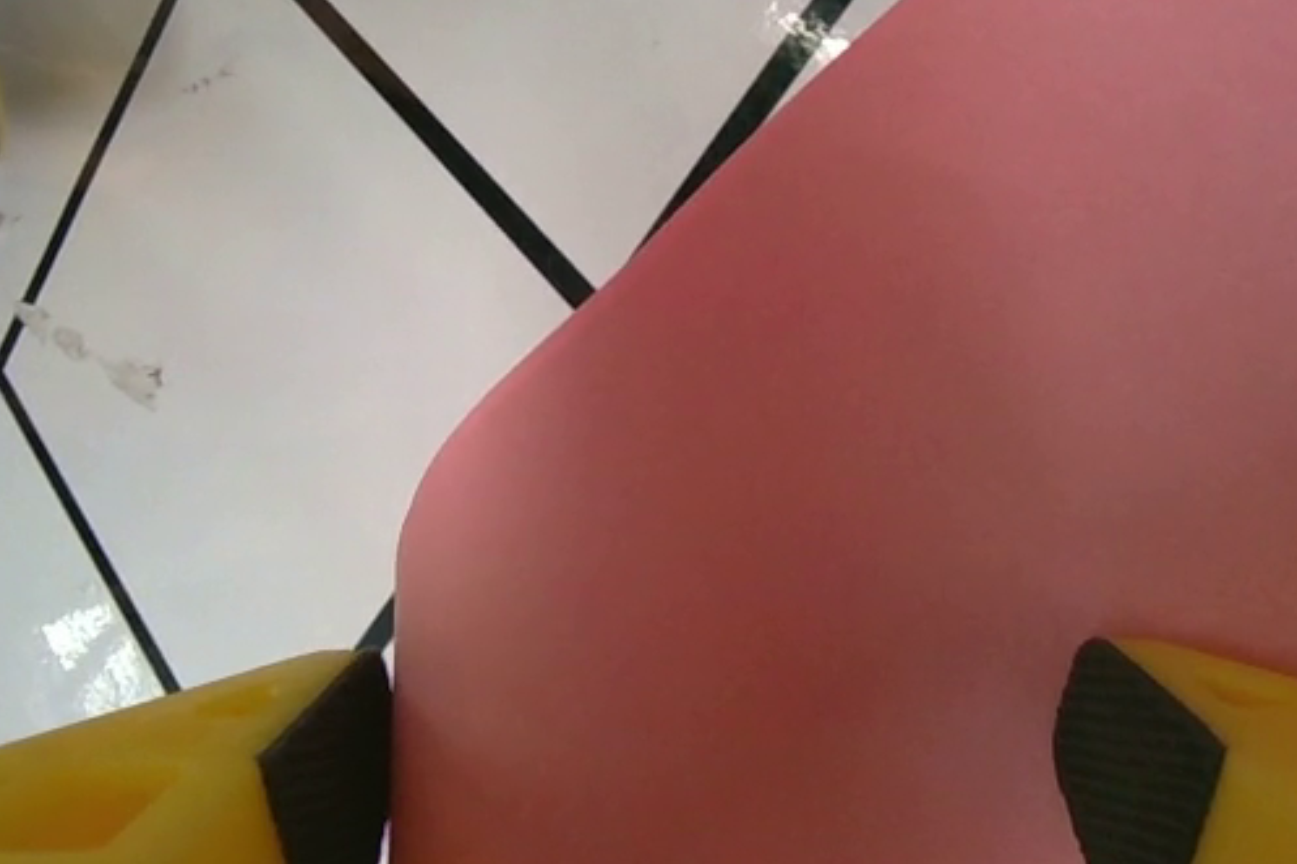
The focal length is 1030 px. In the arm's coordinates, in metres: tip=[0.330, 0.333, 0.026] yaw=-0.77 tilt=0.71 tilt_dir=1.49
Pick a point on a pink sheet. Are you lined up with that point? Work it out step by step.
Pink sheet: at (1118, 309)
Going straight down, the gripper lands at: (793, 670)
Error right in the picture: about 0.032 m
Error up in the picture: about 0.035 m
Picture right, in the arm's axes = (cos(yaw), sin(yaw)) = (cos(-0.77), sin(-0.77)) = (0.718, -0.696)
Picture up, in the arm's axes = (-sin(yaw), cos(yaw)) = (0.696, 0.718)
Move = error right * picture right + error up * picture up = 0.032 * (0.718, -0.696) + 0.035 * (0.696, 0.718) = (0.047, 0.003) m
New position = tip + move = (0.330, 0.333) + (0.047, 0.003) = (0.377, 0.336) m
Distance to move = sqrt(0.047^2 + 0.003^2) = 0.047 m
Lined up (within 0.02 m)? 0.047 >= 0.02, so no
